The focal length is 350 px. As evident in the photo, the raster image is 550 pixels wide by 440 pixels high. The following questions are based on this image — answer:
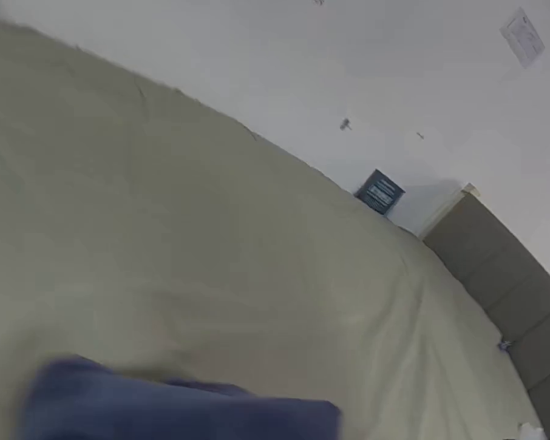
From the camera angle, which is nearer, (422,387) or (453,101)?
(422,387)

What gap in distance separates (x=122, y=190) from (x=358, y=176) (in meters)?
1.06

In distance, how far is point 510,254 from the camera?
1039mm

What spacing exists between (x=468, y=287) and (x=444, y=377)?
2.244 ft

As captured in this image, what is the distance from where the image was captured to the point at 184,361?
267 millimetres

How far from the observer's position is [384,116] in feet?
3.98

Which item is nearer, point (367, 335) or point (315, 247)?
point (367, 335)

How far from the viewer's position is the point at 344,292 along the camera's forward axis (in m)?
0.56

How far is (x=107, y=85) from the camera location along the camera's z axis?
727 mm

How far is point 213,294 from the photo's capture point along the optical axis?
360mm

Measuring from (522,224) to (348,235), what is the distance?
1.40 metres

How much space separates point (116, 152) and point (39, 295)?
30.4 centimetres

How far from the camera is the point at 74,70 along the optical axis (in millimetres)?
693

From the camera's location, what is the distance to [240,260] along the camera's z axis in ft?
1.46

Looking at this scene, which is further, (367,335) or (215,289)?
(367,335)

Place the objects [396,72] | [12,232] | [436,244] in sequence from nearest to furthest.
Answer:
[12,232] < [396,72] < [436,244]

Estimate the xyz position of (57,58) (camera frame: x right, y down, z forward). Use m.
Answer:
(-0.522, -0.440, 0.711)

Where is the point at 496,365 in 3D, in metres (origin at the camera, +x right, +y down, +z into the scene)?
(0.617, 0.360, 0.760)

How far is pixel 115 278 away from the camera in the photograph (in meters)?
0.29

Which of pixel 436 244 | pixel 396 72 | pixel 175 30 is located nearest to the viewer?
pixel 175 30

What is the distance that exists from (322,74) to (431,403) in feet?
3.31

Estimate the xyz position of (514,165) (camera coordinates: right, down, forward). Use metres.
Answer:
(1.110, -0.326, 1.390)

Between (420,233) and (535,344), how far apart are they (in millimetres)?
731
